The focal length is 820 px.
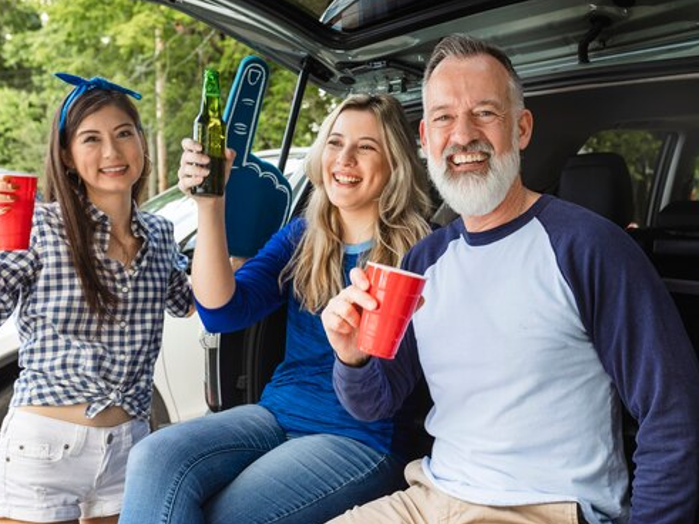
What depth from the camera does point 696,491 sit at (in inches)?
59.1

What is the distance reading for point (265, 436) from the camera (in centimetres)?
217

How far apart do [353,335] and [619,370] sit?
56cm

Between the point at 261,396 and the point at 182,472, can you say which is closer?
the point at 182,472

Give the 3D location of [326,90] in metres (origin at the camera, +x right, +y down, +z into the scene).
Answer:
(-0.08, -0.60, 2.87)

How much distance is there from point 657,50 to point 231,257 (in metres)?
1.30

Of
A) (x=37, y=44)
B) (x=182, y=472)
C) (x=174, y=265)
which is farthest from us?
(x=37, y=44)

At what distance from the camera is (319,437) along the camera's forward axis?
2096mm

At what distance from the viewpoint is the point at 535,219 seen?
1768 millimetres

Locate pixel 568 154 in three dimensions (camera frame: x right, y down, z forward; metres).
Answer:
(0.92, -0.45, 3.42)

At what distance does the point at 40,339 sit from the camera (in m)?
2.04

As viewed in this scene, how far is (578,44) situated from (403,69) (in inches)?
23.0

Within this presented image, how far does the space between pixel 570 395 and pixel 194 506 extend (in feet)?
2.93

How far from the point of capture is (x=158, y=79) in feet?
34.9

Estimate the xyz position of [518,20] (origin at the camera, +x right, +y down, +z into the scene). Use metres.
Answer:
(0.47, -0.66, 2.24)

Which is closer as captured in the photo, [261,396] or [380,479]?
[380,479]

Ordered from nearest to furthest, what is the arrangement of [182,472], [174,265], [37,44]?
[182,472], [174,265], [37,44]

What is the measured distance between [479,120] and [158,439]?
107 centimetres

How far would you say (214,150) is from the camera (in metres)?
2.05

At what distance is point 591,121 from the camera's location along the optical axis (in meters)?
3.33

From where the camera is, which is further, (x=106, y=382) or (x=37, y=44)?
(x=37, y=44)

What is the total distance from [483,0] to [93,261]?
122 cm

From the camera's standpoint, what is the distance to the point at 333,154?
2.26m
